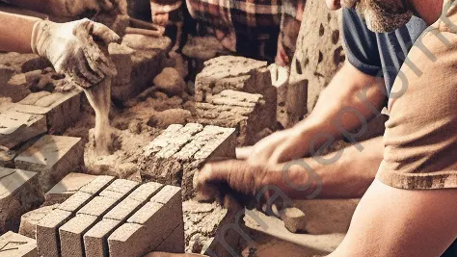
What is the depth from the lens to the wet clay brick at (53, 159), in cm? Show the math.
Opposite edges: (14, 165), (83, 143)
Physical size across the line of sight ≈ 26.8 cm
Size in pixels = √((83 - 14)² + (165 - 143)²) = 72 px
Focal length ≈ 820 px
Depth = focal length · physical size / size in pixels = 820 · 26.8 / 72 = 305.2 cm
